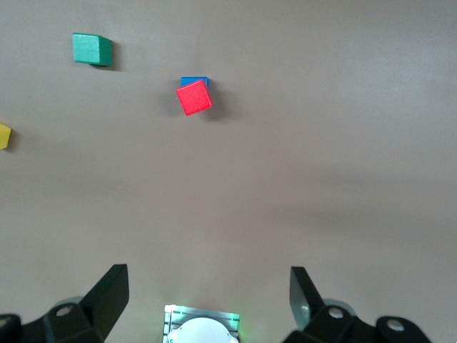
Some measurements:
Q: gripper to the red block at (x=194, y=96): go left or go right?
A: left
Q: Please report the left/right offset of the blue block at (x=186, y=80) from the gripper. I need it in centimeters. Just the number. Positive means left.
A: +6.7
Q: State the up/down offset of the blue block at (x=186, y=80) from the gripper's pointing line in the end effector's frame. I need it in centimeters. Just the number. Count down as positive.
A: -19.0
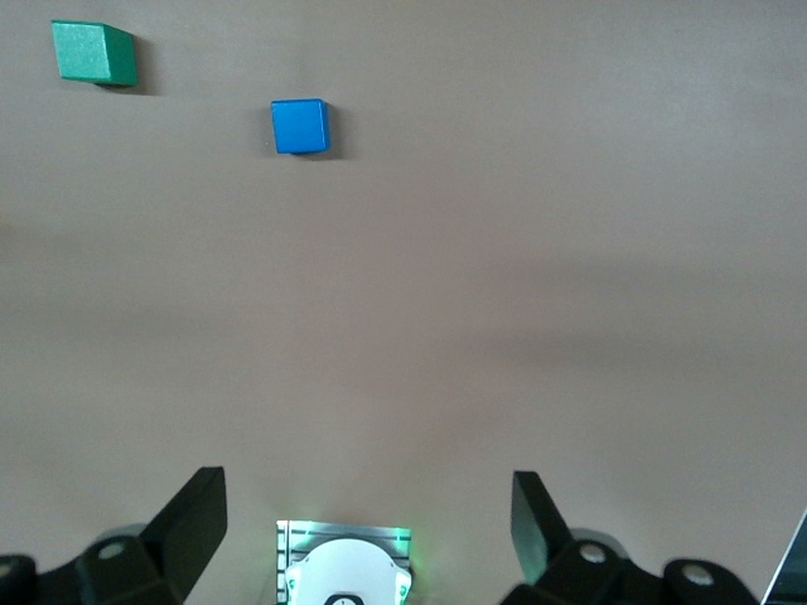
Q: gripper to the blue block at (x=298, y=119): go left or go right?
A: left
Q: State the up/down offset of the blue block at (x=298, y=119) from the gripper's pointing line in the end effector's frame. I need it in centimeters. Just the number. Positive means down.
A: -20.4
